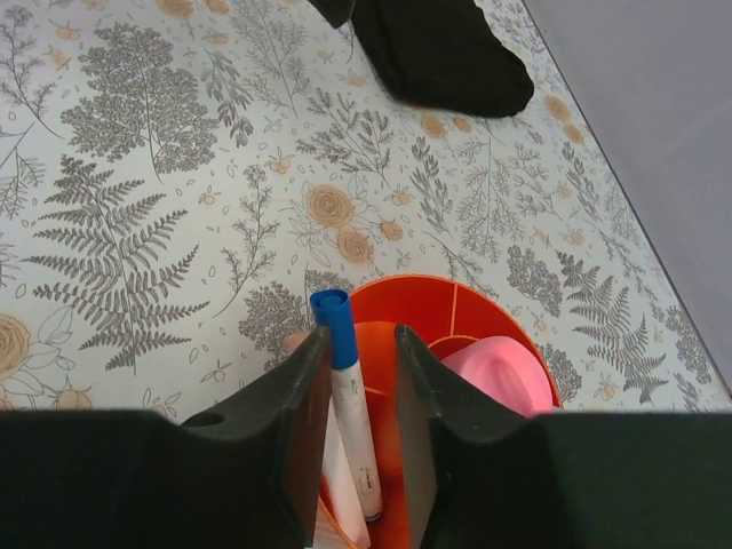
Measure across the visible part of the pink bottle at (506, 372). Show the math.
Physical size: about 3.8 cm
Edges: (470, 346), (553, 405)
Size in the image = sqrt((553 - 470)^2 + (405 - 346)^2) = 102 px
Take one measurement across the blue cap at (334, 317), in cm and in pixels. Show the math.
Physical size: about 3.4 cm
Edges: (326, 290), (350, 367)
Size in the image = sqrt((350 - 326)^2 + (367 - 290)^2) = 81 px
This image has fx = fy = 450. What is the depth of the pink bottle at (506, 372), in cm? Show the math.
Depth = focal length * physical size / size in the image = 450 * 3.8 / 102 = 16.8 cm
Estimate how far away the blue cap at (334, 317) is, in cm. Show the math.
Depth = focal length * physical size / size in the image = 450 * 3.4 / 81 = 18.9 cm
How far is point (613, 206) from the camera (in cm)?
50.4
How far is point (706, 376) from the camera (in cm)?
43.9
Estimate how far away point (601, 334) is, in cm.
41.3
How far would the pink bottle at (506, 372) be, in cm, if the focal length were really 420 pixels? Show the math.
Depth = focal length * physical size / size in the image = 420 * 3.8 / 102 = 15.6 cm
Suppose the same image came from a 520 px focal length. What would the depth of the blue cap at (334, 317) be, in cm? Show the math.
Depth = focal length * physical size / size in the image = 520 * 3.4 / 81 = 21.8 cm
